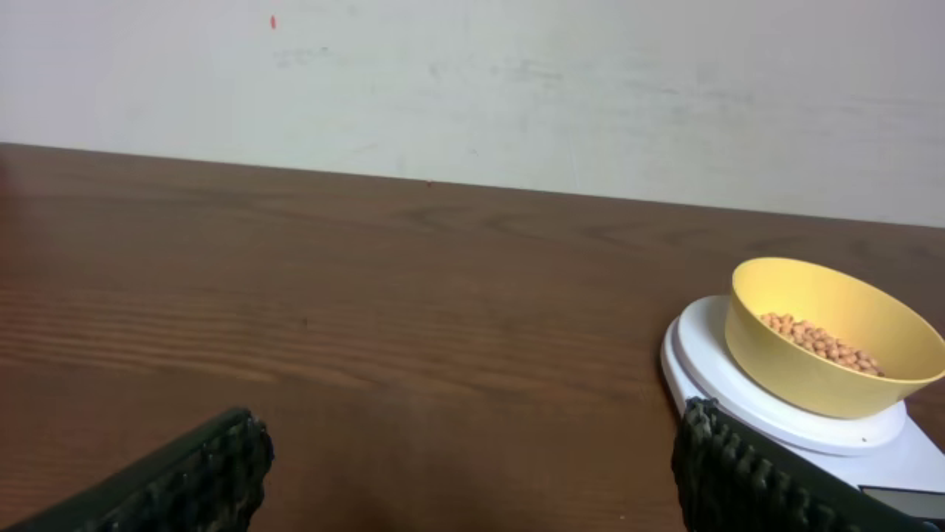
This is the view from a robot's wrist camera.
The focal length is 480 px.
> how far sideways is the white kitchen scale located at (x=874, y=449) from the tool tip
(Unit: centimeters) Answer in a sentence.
Measured left/right from the fingertips, the white kitchen scale sits 23.3 cm right.
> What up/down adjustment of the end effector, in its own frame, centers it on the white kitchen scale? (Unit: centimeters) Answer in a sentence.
According to the wrist camera, the white kitchen scale sits relative to the claw's center line at 14.6 cm down.
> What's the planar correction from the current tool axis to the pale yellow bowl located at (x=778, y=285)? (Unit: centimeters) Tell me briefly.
Move 21.9 cm right and 9.3 cm down.
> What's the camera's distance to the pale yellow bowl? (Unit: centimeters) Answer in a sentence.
The photo places the pale yellow bowl at a depth of 34.6 cm.
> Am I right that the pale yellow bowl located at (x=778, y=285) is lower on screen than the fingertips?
No.
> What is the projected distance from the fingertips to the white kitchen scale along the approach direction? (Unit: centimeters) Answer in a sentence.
Along the tool axis, the white kitchen scale sits beyond the tool tip by 13.2 cm.
